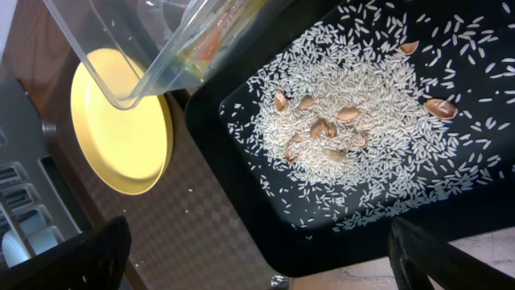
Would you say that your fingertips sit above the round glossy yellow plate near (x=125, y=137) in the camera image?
no
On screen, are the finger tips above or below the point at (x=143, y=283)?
above
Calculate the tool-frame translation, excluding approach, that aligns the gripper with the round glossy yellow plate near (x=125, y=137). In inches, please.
6.9 to the left, 2.6 down
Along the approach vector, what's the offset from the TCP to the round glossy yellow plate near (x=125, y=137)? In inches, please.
9.9
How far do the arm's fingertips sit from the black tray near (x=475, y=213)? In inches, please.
6.7
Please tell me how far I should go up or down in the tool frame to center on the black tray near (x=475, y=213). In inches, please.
1.8 down
